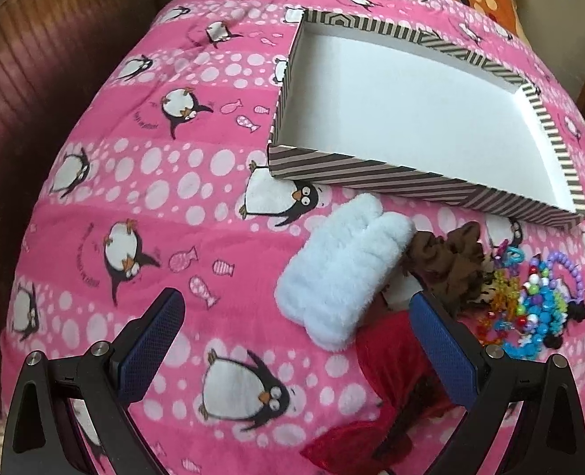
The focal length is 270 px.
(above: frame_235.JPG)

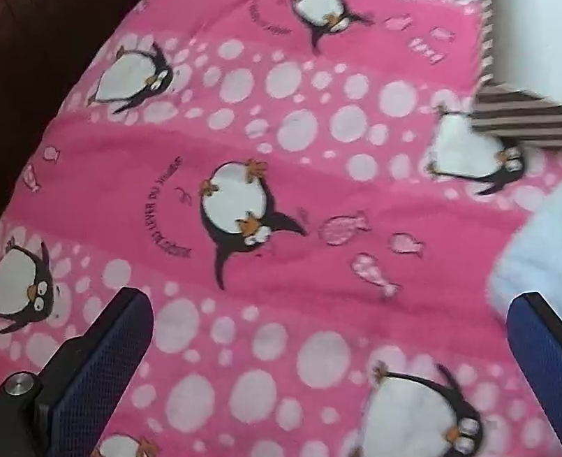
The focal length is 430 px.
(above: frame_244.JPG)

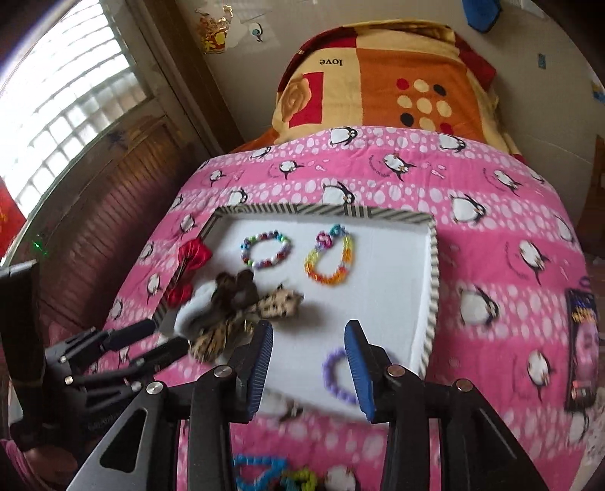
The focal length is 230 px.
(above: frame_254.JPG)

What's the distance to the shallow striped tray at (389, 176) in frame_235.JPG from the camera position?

It's 16.4 centimeters away.

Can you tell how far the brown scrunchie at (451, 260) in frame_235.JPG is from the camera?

It's about 13.2 centimeters away.

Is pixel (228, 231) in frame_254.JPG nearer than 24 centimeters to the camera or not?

no

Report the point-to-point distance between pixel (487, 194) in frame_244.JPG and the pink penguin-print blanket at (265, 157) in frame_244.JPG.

The distance is about 10.6 centimeters.

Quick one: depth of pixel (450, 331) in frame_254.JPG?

19.7 centimeters or so.

